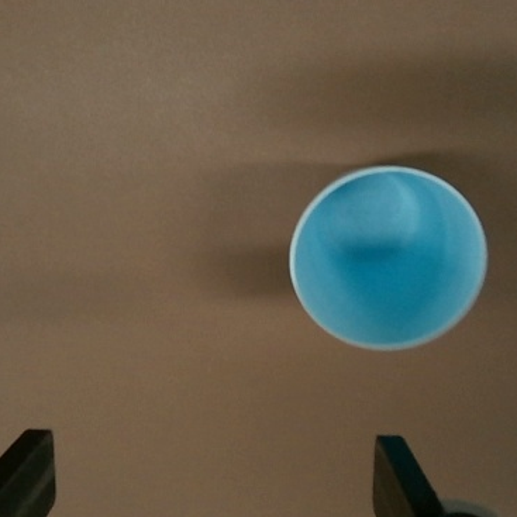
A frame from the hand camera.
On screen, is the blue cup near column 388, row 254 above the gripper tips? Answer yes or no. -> Yes.
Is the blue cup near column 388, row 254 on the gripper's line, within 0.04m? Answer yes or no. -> no
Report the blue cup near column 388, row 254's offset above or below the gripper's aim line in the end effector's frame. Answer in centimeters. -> You'd move 5.0cm up.
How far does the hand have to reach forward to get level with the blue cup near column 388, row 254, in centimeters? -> It's 14.1cm.
